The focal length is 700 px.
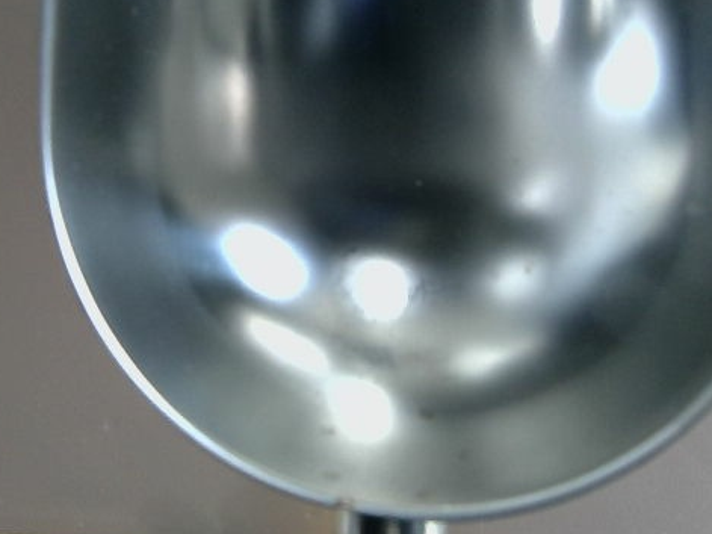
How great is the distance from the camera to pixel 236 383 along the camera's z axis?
3.87 inches

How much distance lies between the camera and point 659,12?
0.363 ft

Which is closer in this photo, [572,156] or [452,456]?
[452,456]

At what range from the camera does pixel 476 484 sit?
3.42 inches

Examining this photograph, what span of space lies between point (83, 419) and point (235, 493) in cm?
8.3

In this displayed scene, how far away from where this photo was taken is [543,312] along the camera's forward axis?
0.107 metres

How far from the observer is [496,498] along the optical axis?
86 mm

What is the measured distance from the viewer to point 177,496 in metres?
0.353

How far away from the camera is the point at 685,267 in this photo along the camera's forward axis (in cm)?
10.3

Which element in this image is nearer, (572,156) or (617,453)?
(617,453)

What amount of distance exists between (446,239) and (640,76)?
4.0 cm

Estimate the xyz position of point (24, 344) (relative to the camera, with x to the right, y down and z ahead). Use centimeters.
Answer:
(-15.9, 3.7, 33.0)

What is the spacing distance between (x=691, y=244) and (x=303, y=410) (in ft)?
0.199

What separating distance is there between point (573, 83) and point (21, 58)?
10.12 inches

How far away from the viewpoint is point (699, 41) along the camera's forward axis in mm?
109

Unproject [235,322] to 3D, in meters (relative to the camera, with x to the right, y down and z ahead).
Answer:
(-0.018, 0.009, 0.106)

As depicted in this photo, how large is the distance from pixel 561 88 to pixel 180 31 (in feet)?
0.205

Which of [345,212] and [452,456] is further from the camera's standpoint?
[345,212]

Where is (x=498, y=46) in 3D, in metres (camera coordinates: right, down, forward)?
(0.024, -0.037, 0.118)

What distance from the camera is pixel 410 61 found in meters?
0.117

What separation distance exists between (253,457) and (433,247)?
0.144ft
